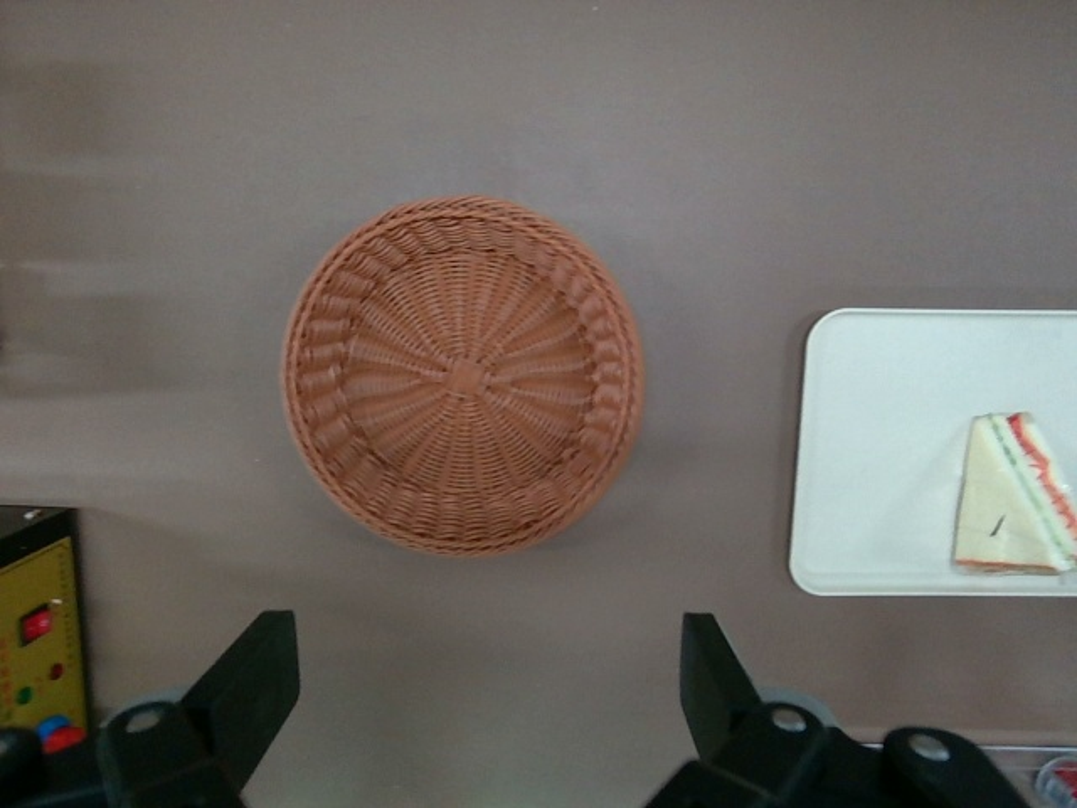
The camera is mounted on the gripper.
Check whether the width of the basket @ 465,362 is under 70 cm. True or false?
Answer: true
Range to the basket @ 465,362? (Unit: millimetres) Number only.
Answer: 568
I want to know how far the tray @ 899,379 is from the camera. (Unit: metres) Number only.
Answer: 0.581
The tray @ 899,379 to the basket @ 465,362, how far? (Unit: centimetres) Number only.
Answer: 38.7
